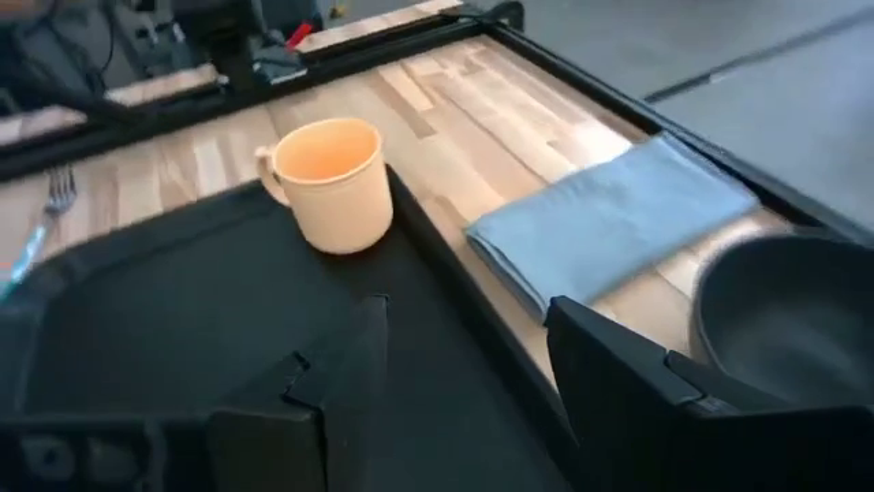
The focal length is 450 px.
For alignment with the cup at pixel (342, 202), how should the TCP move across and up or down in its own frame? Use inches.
3.2 inches left, 1.4 inches down
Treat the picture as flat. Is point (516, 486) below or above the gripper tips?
below
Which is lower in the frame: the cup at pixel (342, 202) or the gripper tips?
the gripper tips
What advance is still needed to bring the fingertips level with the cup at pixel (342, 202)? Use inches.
9.3 inches
